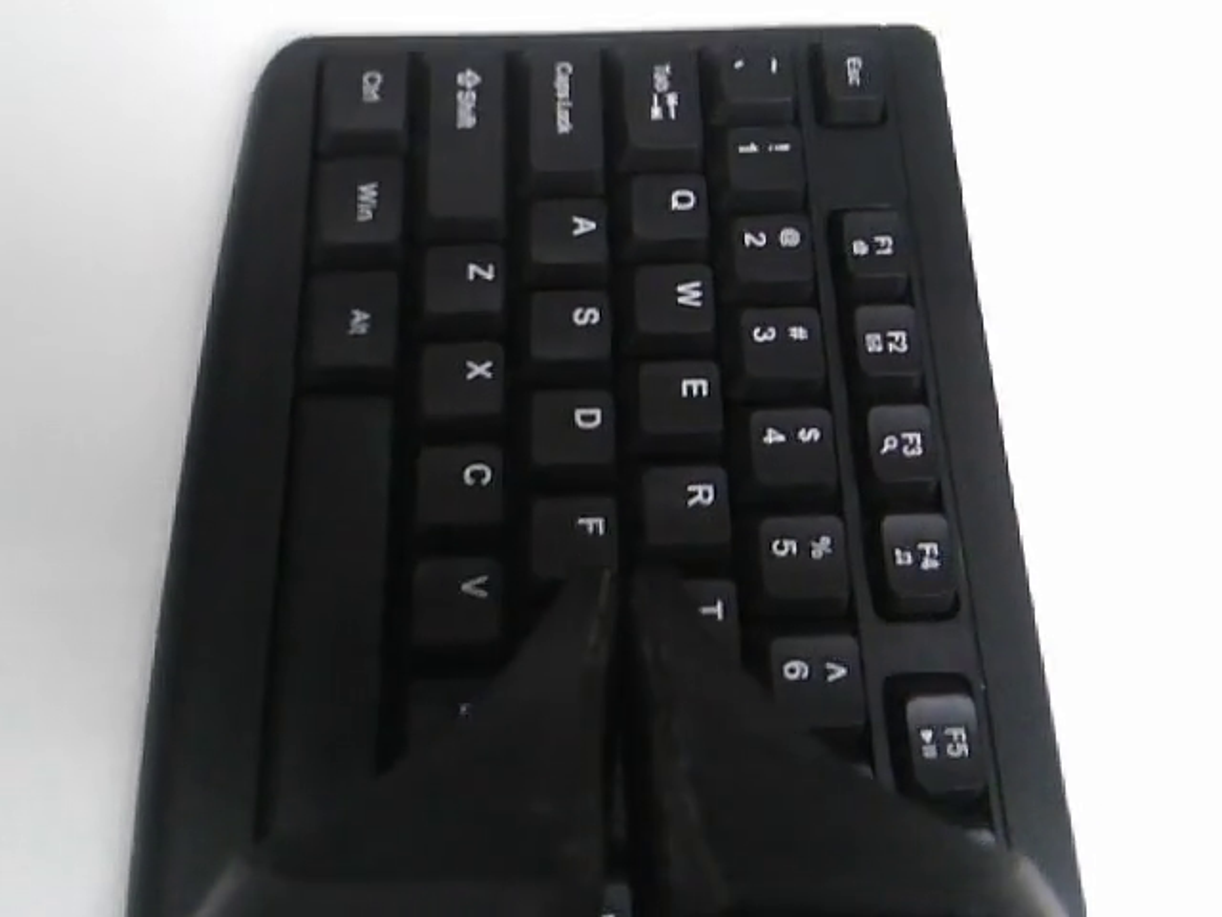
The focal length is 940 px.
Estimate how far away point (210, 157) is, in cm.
19.9
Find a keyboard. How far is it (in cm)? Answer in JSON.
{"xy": [621, 300], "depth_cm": 17.3}
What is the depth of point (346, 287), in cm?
17.1
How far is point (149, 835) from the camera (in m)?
0.147
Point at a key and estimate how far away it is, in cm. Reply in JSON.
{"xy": [464, 144], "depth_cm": 18.0}
